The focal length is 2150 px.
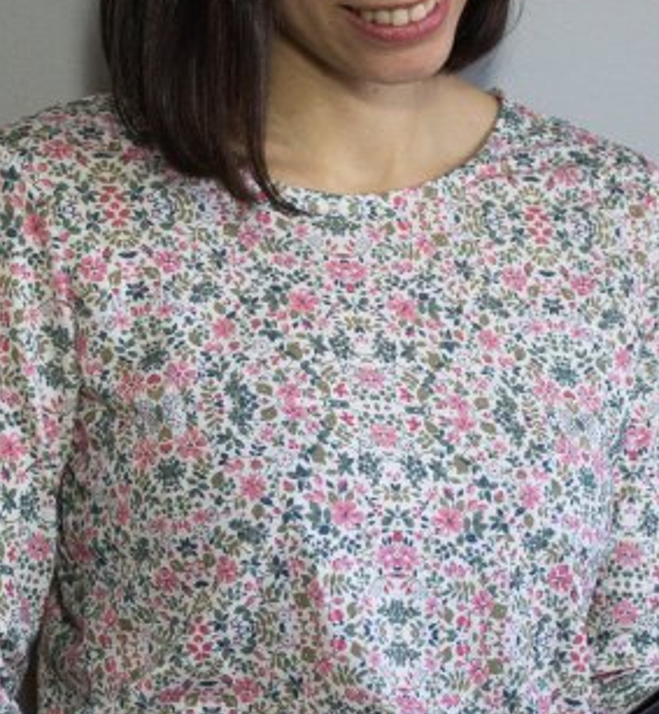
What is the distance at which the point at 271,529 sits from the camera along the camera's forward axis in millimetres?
1255

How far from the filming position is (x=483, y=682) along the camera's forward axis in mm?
1308

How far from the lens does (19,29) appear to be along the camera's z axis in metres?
1.55

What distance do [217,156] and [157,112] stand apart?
1.9 inches

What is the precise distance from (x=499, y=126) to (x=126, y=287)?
0.98 ft

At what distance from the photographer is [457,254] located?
135 cm

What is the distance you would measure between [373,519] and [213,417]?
0.11 m

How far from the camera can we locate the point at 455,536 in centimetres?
128

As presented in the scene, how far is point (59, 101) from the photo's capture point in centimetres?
155

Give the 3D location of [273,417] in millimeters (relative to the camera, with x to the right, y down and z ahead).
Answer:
(-33, 36, 1270)

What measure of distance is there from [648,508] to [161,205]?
0.37m

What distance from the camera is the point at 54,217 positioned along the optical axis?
1297 millimetres

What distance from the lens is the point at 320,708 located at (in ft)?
4.14

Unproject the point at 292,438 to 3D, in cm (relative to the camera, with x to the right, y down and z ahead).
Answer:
(-2, 5, 127)

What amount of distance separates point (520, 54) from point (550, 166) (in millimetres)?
185

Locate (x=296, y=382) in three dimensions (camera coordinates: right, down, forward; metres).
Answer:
(-0.02, 0.02, 1.28)

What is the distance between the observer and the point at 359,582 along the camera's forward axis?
4.13 feet

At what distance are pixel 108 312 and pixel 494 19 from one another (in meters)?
0.36
